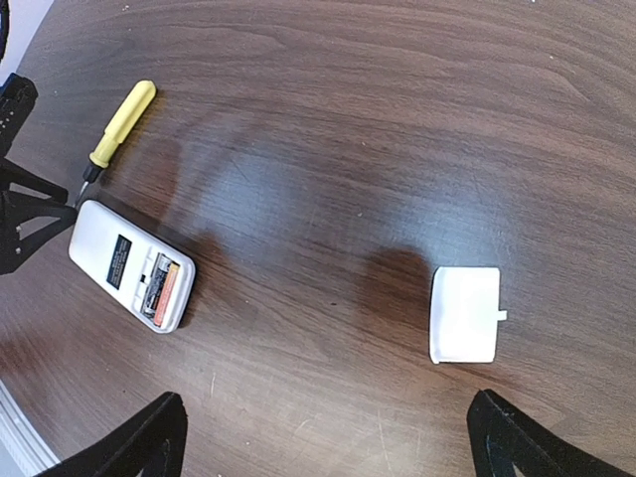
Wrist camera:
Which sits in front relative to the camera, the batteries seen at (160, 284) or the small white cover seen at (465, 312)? the small white cover
